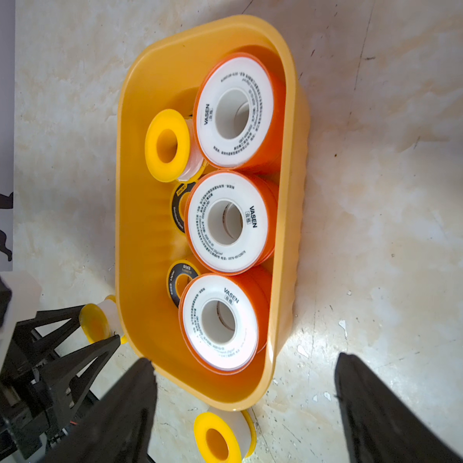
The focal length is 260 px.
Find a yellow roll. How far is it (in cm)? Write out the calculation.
Location: (222, 430)
Edges: (194, 435), (256, 435)
Apparent span = 256 − 194 = 62 px
Physical span ≈ 6.1 cm
Distance = focal length × physical span / apparent span = 260 × 6.1 / 62 = 25.6 cm
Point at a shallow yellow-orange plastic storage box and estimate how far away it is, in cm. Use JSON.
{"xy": [168, 71], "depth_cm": 21.9}
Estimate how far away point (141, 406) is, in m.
0.085
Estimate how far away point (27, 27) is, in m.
0.456
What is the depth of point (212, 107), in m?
0.192
